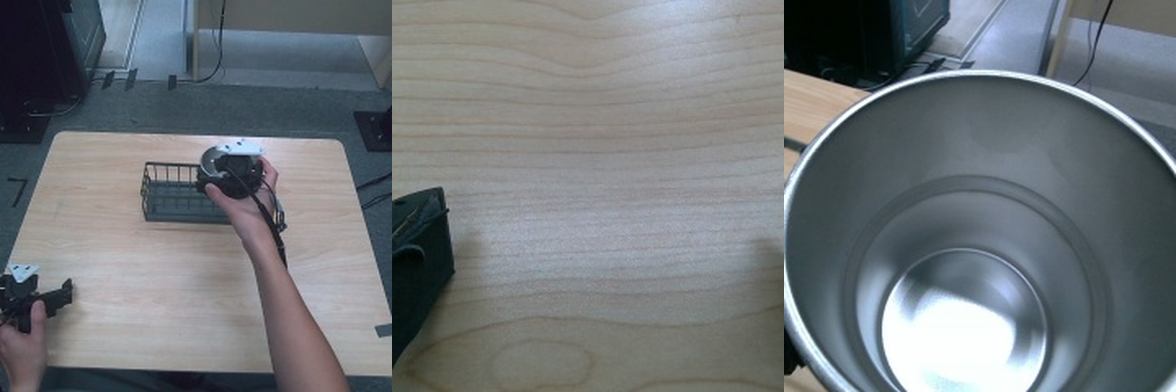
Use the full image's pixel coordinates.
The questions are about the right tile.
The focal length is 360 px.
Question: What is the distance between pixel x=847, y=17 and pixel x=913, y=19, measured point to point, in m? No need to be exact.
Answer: About 0.31 m.

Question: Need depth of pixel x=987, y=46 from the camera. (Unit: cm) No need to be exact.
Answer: About 187 cm.

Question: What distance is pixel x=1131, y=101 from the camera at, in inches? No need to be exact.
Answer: About 65 in.

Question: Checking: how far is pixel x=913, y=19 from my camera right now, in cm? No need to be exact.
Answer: About 153 cm.

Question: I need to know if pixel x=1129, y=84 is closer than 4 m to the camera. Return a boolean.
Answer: True

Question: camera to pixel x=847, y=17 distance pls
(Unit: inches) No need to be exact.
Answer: About 52 in.

